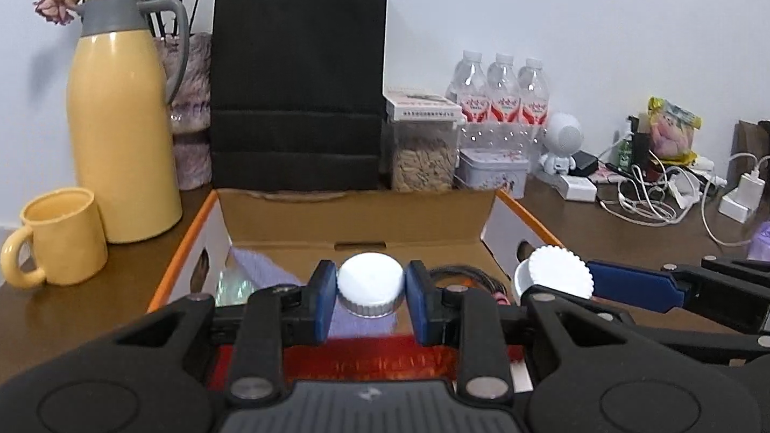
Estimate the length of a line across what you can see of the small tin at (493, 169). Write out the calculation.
Real size ≈ 11.7 cm
Opposite edges: (458, 162), (527, 176)
Apparent size = √((527 - 458)² + (176 - 162)²) = 70 px
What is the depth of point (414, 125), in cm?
56.7
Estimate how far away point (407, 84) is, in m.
0.682
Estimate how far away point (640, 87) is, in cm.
73.0
